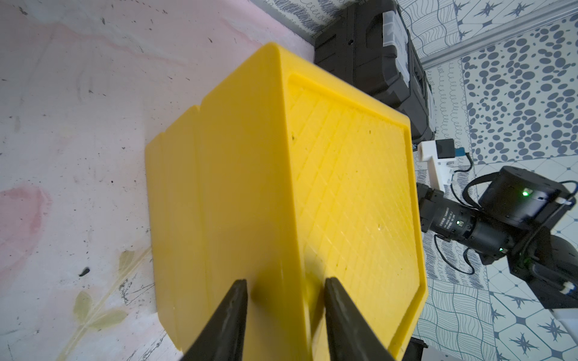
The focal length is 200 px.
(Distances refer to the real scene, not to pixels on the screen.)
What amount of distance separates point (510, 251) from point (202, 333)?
0.427 meters

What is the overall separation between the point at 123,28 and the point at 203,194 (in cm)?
23.3

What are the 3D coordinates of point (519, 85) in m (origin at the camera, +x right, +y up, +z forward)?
(0.699, 0.258, 0.604)

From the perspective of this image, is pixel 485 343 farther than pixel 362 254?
Yes

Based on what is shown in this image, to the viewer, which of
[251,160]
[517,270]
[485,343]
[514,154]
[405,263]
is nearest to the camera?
[251,160]

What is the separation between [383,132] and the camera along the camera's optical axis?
167mm

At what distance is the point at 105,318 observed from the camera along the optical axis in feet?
0.645

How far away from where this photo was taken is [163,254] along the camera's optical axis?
0.652ft

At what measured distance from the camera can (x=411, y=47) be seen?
493 millimetres

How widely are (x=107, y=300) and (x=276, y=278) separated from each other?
0.223 metres

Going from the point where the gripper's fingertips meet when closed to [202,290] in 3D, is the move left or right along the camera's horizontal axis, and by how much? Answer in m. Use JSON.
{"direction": "left", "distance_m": 0.057}

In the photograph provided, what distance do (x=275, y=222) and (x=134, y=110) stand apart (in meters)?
0.237

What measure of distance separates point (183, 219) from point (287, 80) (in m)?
0.124

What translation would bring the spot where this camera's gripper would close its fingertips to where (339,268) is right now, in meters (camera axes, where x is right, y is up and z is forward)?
(0.026, 0.008, 0.007)

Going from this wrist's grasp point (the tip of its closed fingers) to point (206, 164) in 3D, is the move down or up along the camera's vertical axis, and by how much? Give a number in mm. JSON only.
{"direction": "up", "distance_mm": 58}

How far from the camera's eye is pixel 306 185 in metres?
0.087

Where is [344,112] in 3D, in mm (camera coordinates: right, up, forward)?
(35, 37, 121)

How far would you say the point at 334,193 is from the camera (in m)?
0.105

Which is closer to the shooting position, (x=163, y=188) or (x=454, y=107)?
(x=163, y=188)

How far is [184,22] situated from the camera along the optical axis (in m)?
0.272

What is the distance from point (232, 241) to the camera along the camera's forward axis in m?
0.103

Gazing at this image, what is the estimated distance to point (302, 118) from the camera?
0.296ft

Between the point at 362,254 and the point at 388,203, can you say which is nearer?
the point at 362,254

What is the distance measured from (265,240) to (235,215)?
0.024 m

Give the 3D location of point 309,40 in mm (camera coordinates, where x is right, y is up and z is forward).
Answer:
(57, 316, 496)

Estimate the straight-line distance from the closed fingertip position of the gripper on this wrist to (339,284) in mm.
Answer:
25

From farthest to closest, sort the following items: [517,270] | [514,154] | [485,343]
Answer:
[485,343] → [514,154] → [517,270]
